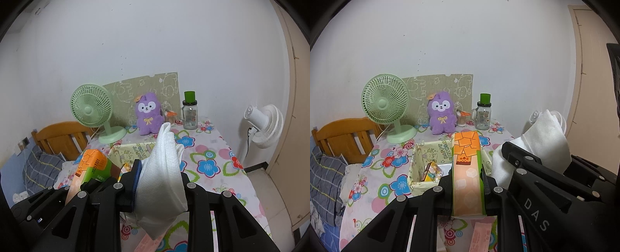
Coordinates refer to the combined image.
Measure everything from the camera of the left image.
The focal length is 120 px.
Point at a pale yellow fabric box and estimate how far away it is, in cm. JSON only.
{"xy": [131, 151], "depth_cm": 38.0}
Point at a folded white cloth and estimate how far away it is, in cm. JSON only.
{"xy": [165, 171], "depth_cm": 6.6}
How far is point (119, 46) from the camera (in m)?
0.512
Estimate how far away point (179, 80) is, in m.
0.600
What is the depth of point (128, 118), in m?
0.729
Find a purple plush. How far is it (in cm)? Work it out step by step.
Pixel: (148, 116)
Edges: (136, 115), (162, 111)
Span in the image = sqrt((162 - 136)^2 + (115 - 111)^2) = 26 px
Physical span: about 13.3 cm
Depth = focal length * physical span / span in the image = 120 * 13.3 / 26 = 61.4 cm
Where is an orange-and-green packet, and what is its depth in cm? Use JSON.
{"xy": [91, 165], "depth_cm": 10.2}
